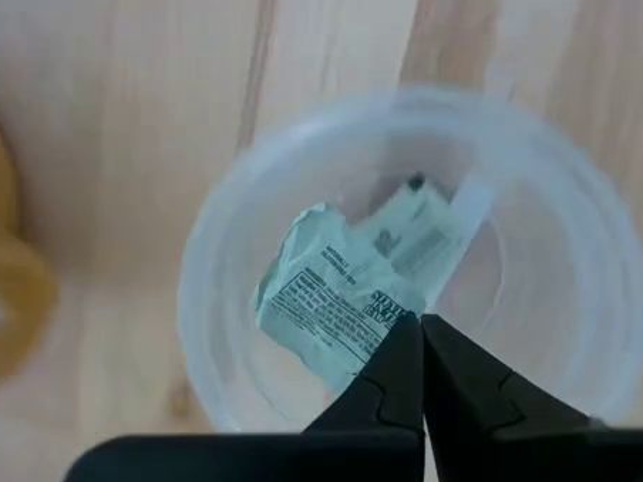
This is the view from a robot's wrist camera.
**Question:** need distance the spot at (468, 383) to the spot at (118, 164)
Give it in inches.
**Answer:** 5.6 inches or so.

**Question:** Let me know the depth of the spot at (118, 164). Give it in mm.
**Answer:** The camera is 166 millimeters from the spot at (118, 164).

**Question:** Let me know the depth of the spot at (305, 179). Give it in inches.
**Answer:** Maybe 6.1 inches.

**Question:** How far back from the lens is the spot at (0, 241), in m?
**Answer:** Roughly 0.156 meters from the viewpoint.

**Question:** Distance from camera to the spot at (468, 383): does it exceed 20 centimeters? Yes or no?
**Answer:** no

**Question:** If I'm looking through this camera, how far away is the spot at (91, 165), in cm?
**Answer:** The depth is 16.8 centimeters.

